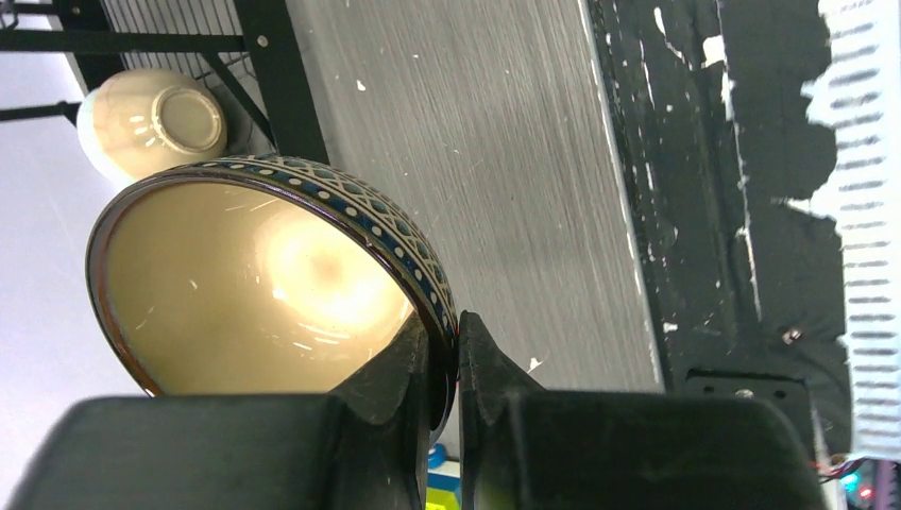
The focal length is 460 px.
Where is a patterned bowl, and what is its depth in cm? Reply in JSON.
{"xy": [264, 270], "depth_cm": 17.1}
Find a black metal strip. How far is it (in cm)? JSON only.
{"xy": [267, 48], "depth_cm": 35.7}
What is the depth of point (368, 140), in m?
0.404
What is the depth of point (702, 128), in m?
0.266
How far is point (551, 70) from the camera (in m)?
0.300
